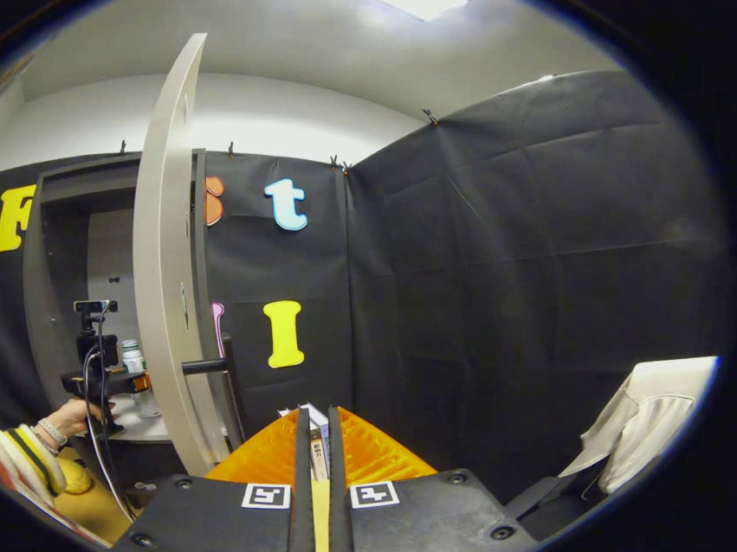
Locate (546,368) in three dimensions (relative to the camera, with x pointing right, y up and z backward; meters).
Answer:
(0.523, -0.281, -0.635)

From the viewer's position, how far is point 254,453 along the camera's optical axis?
83 millimetres

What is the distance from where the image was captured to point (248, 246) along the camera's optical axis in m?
1.041

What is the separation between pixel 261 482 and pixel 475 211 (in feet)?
2.991

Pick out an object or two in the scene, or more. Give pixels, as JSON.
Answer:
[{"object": "striped sleeve", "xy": [19, 460]}, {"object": "bottle", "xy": [132, 356]}, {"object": "pale garment", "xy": [643, 413]}, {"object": "small box", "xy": [318, 439]}, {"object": "cabinet door", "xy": [164, 271]}]

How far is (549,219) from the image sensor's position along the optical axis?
648 millimetres

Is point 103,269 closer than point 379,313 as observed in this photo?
Yes

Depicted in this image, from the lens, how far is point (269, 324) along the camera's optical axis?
1.045 metres

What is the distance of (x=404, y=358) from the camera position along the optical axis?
105.6 centimetres

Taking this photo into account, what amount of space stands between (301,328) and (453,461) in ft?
2.922

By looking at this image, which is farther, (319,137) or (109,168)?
(319,137)

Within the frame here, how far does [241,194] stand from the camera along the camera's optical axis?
1.053 meters

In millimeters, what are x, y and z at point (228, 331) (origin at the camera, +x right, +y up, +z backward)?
(-529, -244, -936)

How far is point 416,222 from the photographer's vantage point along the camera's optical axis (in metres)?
1.042

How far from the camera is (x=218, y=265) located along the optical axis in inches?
37.50

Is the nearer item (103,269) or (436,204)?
(103,269)

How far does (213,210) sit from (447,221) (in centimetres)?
90.1

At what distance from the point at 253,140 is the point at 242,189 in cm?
41.9
